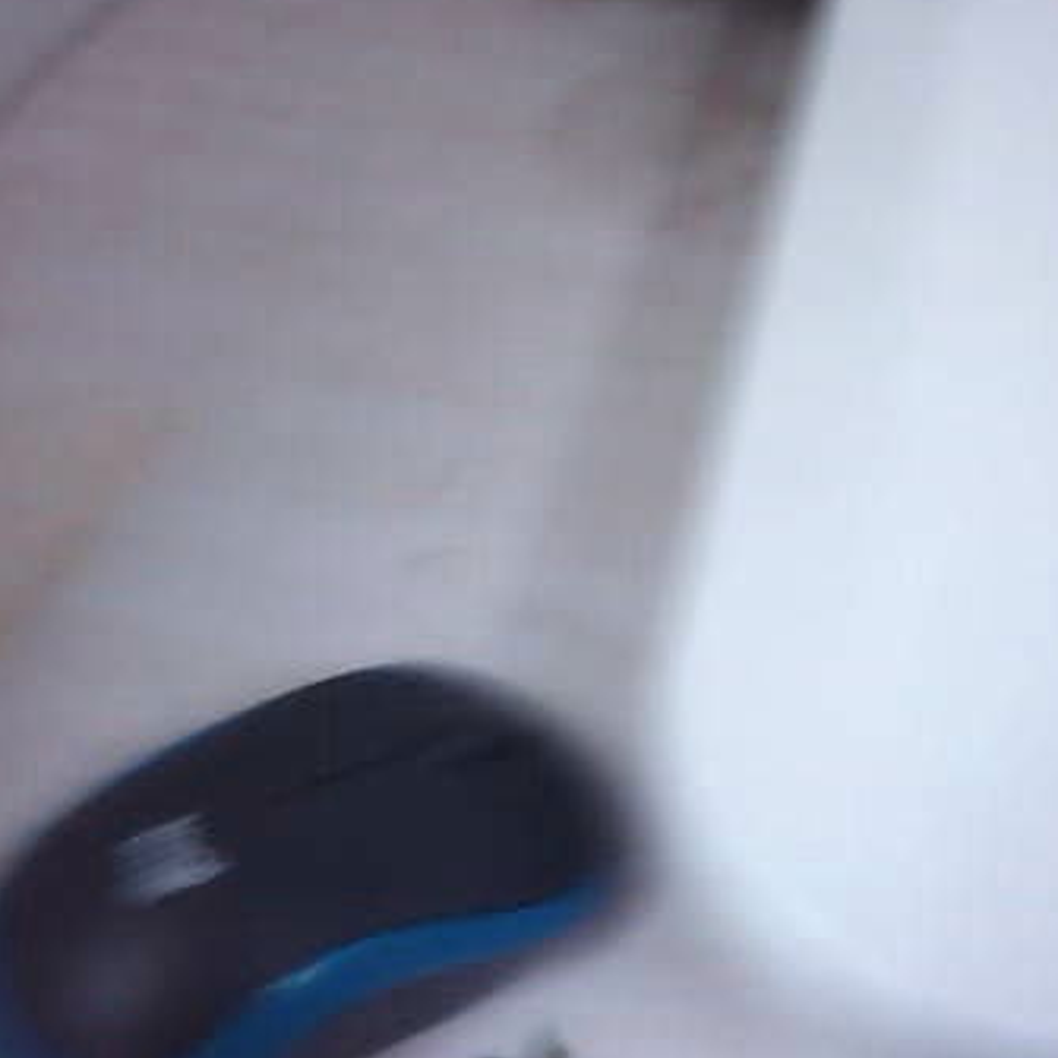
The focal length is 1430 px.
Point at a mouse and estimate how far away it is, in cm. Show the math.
Location: (304, 882)
Endpoints: (183, 743), (359, 1057)
Span in pixels = √((359 - 183)² + (1057 - 743)²) = 360 px
Physical span ≈ 5.2 cm
Depth = focal length × physical span / span in pixels = 1430 × 5.2 / 360 = 20.7 cm
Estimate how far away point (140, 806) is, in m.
0.201
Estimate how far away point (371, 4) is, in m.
0.444
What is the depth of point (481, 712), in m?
0.228
